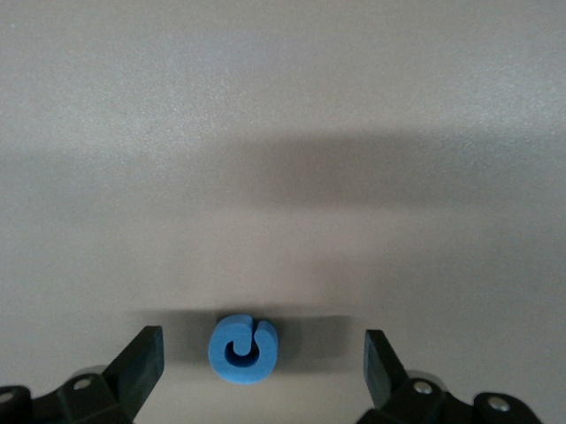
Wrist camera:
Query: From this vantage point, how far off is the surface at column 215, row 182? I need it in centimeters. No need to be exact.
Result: 15 centimeters
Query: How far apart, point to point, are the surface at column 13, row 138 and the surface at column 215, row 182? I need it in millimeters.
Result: 88 millimeters
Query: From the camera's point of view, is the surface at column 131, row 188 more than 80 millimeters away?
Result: Yes
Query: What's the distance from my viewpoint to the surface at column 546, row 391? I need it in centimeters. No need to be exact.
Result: 16 centimeters
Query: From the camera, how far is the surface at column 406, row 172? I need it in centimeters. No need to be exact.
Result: 14 centimeters
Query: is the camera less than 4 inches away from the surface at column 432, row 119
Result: No
